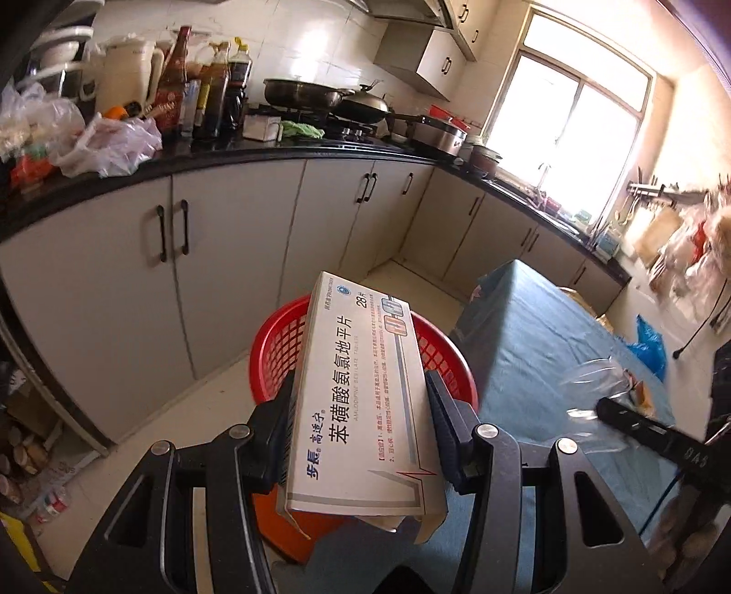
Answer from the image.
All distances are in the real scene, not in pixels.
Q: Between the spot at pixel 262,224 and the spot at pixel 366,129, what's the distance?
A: ~31.7 in.
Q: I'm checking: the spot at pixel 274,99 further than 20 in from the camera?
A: Yes.
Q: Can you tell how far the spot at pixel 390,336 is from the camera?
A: ~4.9 in.
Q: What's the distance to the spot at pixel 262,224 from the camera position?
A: ~27.8 in.
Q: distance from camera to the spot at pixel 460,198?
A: ~61.7 in.
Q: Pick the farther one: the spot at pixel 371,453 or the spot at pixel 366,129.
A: The spot at pixel 366,129.
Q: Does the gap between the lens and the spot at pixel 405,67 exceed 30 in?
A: Yes.
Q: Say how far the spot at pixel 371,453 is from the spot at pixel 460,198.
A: ~68.6 in.
